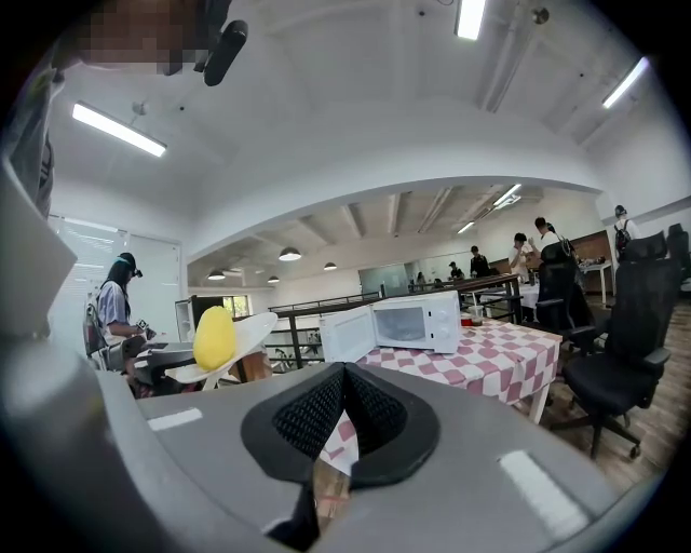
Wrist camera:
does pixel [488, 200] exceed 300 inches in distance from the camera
Nope.
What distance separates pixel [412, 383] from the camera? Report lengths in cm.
7.6 centimeters.
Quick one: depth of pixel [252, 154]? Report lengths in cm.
193.4 centimeters.
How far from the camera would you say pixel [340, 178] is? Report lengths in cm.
169.2 centimeters.
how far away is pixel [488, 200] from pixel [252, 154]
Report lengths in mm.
5966 millimeters.
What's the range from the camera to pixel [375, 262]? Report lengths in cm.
595.3 centimeters.
